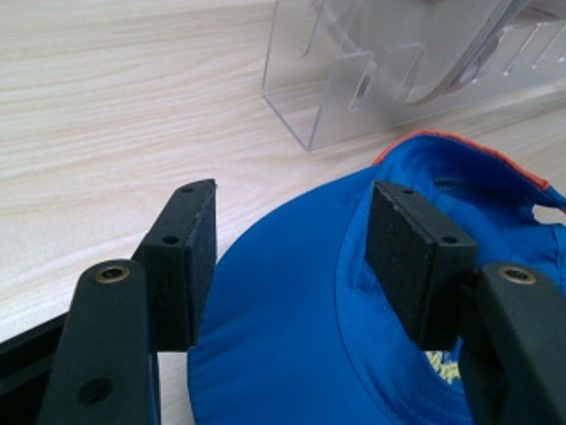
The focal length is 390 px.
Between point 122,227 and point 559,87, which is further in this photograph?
point 559,87

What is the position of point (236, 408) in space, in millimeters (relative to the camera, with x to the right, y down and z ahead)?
(-18, 73, 142)

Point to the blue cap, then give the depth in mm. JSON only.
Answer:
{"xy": [319, 310], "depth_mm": 166}

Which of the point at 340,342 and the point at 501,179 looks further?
the point at 501,179

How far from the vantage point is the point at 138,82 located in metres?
0.267

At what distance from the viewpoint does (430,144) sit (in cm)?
20.3

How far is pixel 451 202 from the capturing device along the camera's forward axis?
0.669 feet

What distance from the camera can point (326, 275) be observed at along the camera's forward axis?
0.555 ft

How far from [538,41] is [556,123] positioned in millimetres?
76

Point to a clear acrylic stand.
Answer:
(388, 80)

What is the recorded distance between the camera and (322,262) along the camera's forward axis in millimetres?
168

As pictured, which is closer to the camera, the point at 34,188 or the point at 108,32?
the point at 34,188

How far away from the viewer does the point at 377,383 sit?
0.160 metres

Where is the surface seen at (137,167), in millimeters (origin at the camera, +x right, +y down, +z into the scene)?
(-84, -26, 219)

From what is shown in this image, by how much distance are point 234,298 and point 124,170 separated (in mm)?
114

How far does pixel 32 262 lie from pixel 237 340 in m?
0.105

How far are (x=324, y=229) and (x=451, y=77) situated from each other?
112 mm

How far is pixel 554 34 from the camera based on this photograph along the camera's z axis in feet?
0.985

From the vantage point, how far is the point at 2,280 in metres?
0.165
